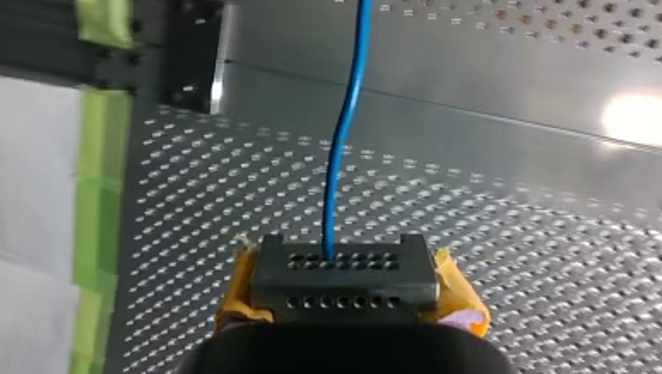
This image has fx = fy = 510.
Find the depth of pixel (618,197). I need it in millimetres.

about 438 mm

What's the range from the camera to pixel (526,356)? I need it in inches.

about 19.2 in

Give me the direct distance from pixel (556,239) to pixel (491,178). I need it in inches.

about 3.2 in

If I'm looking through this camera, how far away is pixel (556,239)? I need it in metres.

about 0.456 m

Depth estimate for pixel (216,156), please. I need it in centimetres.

about 49.5 cm

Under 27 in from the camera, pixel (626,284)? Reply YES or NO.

YES

